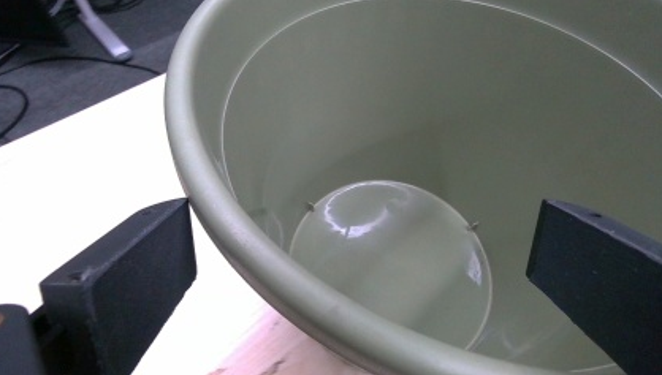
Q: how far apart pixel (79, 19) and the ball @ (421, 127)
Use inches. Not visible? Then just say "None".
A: None
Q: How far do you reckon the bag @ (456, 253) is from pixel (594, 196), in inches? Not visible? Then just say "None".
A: None
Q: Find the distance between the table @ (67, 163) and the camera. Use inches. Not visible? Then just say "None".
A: 13.1 inches
